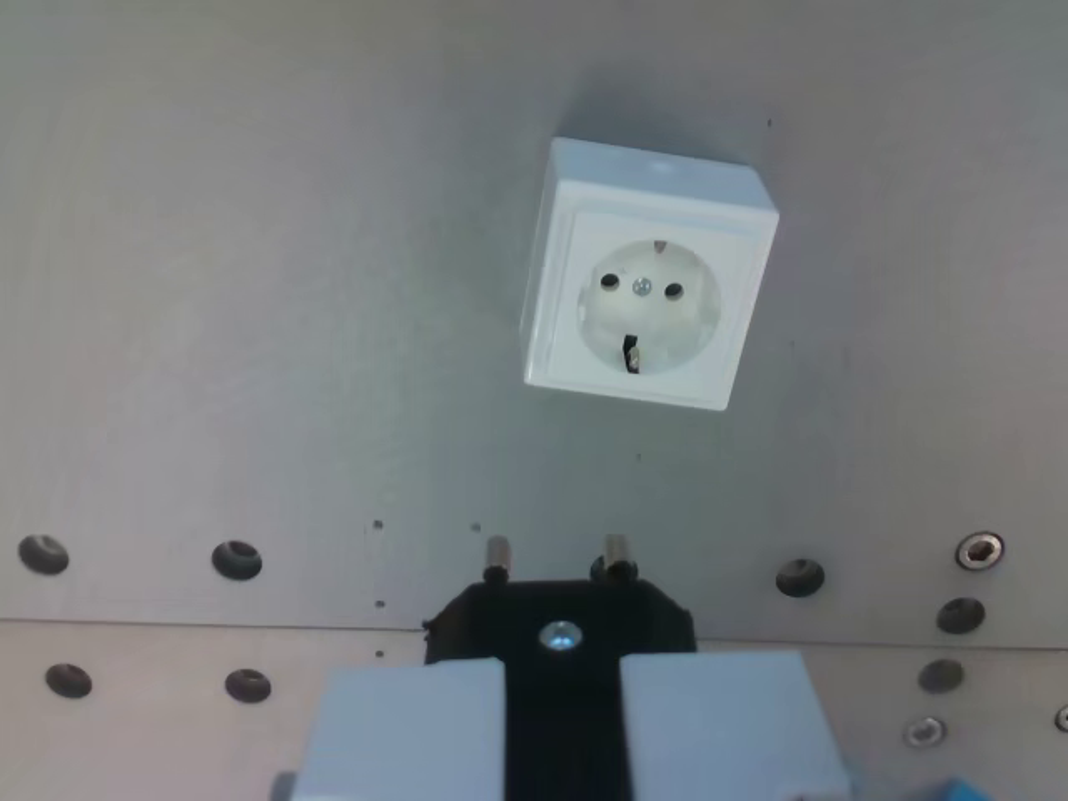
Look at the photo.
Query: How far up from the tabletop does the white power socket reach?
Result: Its top is 5.2 cm up.
